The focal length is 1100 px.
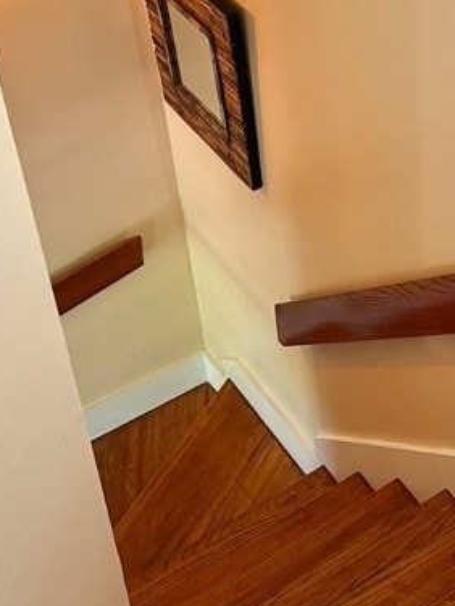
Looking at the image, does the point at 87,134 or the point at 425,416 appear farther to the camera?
the point at 87,134

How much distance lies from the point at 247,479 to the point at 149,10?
153cm

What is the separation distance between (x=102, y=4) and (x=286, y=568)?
1722 millimetres

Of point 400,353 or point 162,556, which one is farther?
point 162,556

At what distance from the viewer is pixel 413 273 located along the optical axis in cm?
240

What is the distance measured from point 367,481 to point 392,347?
0.60m

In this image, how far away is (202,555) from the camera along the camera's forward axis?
9.57 ft

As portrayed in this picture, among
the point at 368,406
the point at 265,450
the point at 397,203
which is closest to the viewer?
the point at 397,203

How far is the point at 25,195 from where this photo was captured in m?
1.26

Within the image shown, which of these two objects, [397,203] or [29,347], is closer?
[29,347]

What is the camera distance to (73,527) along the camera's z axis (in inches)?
60.9

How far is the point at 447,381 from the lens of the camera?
2.51m

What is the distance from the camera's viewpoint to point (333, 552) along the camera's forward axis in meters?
2.74

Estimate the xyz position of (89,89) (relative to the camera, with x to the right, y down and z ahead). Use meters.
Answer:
(-0.43, -0.66, 3.38)

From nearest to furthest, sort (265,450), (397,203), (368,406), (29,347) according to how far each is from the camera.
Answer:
1. (29,347)
2. (397,203)
3. (368,406)
4. (265,450)

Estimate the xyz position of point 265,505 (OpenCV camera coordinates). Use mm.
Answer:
(112, 596, 3302)

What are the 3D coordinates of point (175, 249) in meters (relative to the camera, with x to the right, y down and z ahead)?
(-0.19, -0.19, 3.92)

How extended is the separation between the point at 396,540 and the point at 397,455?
0.32 metres

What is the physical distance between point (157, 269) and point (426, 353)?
61.0 inches

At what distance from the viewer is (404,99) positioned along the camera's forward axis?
2140 millimetres

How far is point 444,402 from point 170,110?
4.84 feet

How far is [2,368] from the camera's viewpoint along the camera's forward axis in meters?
1.30

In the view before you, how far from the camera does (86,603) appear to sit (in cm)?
163
